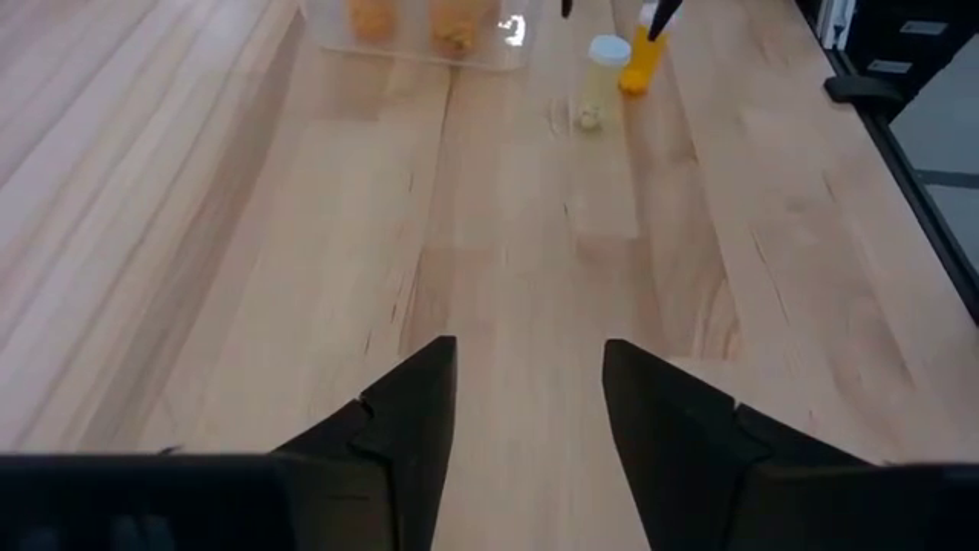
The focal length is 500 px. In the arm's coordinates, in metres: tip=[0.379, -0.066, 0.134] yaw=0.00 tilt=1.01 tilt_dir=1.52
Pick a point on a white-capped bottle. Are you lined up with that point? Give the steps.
White-capped bottle: at (609, 54)
Spot straight below the gripper: (494, 512)
Offset right in the image: about 0.067 m
Offset up in the image: about 0.254 m
Image right, in the arm's axes = (cos(yaw), sin(yaw)) = (cos(0.00), sin(0.00)) = (1.000, 0.000)
Image up, in the arm's axes = (-sin(yaw), cos(yaw)) = (0.000, 1.000)
Move = offset right * image right + offset up * image up = 0.067 * (1.000, 0.000) + 0.254 * (0.000, 1.000) = (0.067, 0.254) m
Goal = tip + move = (0.379, -0.066) + (0.067, 0.254) = (0.446, 0.188) m
Distance to move = sqrt(0.067^2 + 0.254^2) = 0.263 m
Lined up (within 0.02 m)? 0.263 >= 0.02, so no
